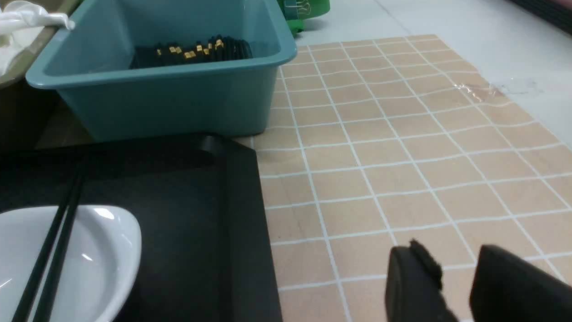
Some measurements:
the spot at [58, 159] depth from viewpoint: 38 cm
the spot at [249, 150] camera distance: 34 cm
depth diff the spot at [54, 306] - the spot at [509, 267]: 17 cm
how much farther the spot at [505, 19] is than the spot at [327, 173]: 29 cm
distance camera to the spot at [401, 92]: 48 cm
Euclidean distance the spot at [505, 19] to the spot at [401, 92]: 31 cm
real distance the spot at [54, 306] to the spot at [58, 159]: 16 cm
3D distance between the spot at [509, 267] and the spot at [327, 173]: 27 cm
